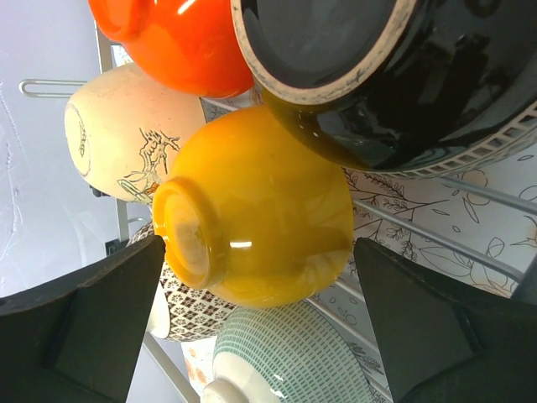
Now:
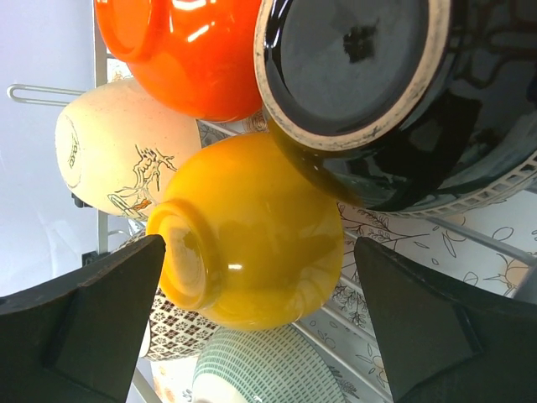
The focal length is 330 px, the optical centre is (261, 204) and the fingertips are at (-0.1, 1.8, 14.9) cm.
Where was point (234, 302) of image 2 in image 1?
[242, 279]
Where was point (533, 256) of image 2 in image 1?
out of view
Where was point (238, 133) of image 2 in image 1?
[241, 107]
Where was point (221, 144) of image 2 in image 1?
[221, 120]
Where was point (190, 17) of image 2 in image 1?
out of view
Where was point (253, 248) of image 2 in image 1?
[255, 224]
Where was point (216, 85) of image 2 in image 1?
[212, 57]
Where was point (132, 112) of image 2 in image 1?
[135, 95]
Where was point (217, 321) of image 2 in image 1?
[232, 300]
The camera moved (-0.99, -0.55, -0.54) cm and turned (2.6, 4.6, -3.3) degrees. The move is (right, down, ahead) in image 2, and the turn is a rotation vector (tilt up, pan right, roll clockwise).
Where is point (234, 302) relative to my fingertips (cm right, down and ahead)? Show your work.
In image 1: (242, 279)
Lens distortion: small
Corrected for the turn = (242, 279) rotated by (-2.6, -4.6, 3.3) degrees = (210, 294)
Shift in x = 210 − 234 = -24 px
Pixels from centre = 210 − 261 = -51 px
Depth = (focal length × move right − pixels from centre × move ahead) ÷ shift = (330 × (-0.99) − (-51) × (-0.54)) ÷ (-24) = (-326.7 − 27.54) ÷ (-24) = -354.24 ÷ (-24) = 14.8 cm
Right of the camera = (x − centre x) × depth ÷ focal length = (234 − 261) × 14.8 ÷ 330 = -1.2 cm
Down from the camera = (y − centre y) × depth ÷ focal length = (302 − 204) × 14.8 ÷ 330 = 4.4 cm
From the fingertips = (right, down, depth) − fingertips = (-1.2, 4.4, 14.8) − (-0.1, 1.8, 14.9) = (-1.1, 2.6, -0.1) cm
Between the fingers? maybe
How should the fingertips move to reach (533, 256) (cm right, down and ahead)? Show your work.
In image 1: out of view, so can't triangulate
Depth by eye ≈ 14.5 cm
Right of the camera = (x − centre x) × depth ÷ focal length = (533 − 261) × 14.5 ÷ 330 = 12.0 cm
Down from the camera = (y − centre y) × depth ÷ focal length = (256 − 204) × 14.5 ÷ 330 = 2.3 cm
From the fingertips = (right, down, depth) − fingertips = (12.0, 2.3, 14.5) − (-0.1, 1.8, 14.9) = (12.1, 0.5, -0.4) cm
Between the fingers? no
